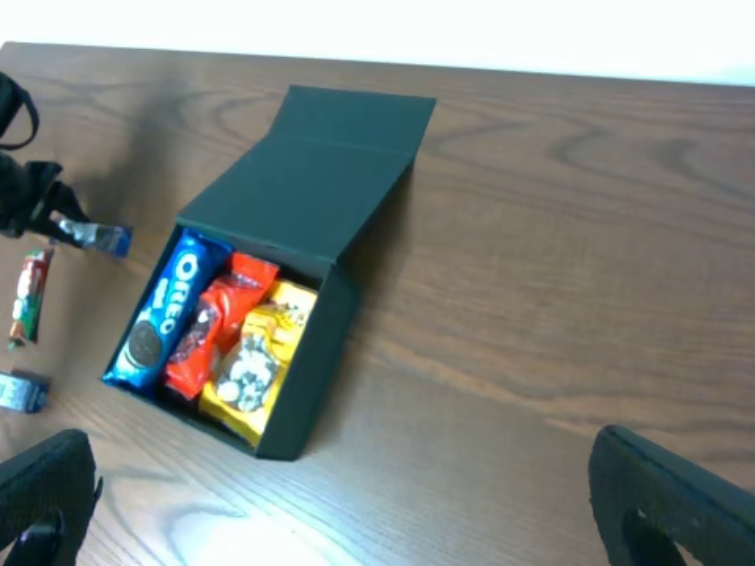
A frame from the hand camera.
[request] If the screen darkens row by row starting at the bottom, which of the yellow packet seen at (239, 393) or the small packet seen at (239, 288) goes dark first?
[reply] the yellow packet
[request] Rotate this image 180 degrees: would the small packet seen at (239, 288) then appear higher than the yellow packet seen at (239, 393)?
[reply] no
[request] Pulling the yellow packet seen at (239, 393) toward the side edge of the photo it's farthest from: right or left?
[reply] right
